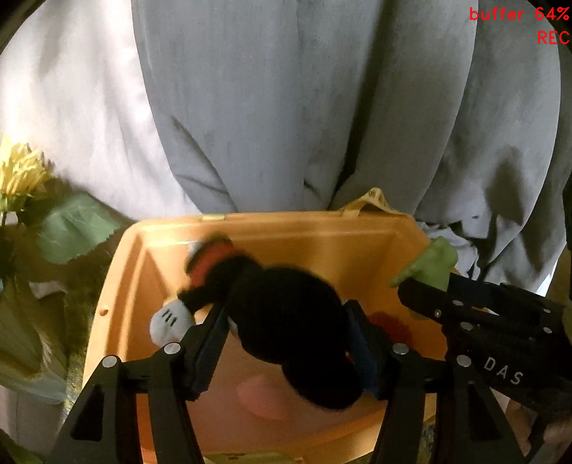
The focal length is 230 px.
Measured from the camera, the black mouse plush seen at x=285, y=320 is 8.7cm away.
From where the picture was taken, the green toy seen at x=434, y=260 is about 12.8cm away.
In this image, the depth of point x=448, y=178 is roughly 26.9cm.
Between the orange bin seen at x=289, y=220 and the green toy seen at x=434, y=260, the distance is 12.6cm.
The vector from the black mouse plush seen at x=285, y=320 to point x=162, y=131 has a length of 23.8cm.
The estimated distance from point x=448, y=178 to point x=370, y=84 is 19.4cm.
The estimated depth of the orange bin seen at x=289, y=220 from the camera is 20.6cm.
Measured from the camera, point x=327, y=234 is 21.9cm away.
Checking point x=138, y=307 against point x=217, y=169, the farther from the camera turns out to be point x=217, y=169.
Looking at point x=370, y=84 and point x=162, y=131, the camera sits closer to point x=370, y=84.
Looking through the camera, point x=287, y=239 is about 20.7cm away.
